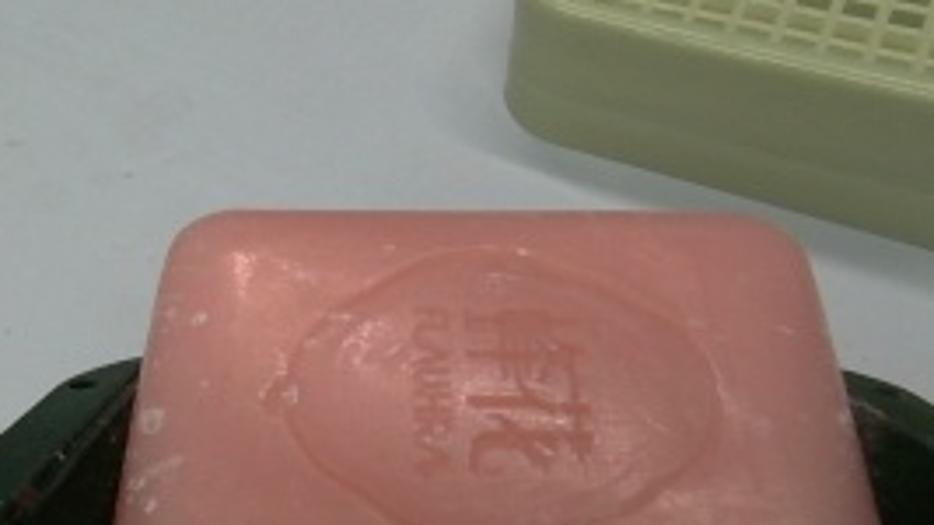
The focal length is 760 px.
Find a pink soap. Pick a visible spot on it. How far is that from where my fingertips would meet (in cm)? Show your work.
Where the fingertips would meet: pixel (468, 418), depth ~ 11.2 cm
Pink soap: pixel (491, 463), depth ~ 7.2 cm
Ahead = object depth - fingertip depth = 7.2 - 11.2 = -4.0 cm
Right of the fingertips ~ -0.1 cm
Down from the fingertips ~ 0.2 cm
Straight-line distance = sqrt(ahead**2 + right**2 + down**2) = sqrt((-4.0)**2 + (-0.1)**2 + 0.2**2) = 4.0 cm
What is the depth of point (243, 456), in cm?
7.3
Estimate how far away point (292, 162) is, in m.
0.185
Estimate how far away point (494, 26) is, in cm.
20.4
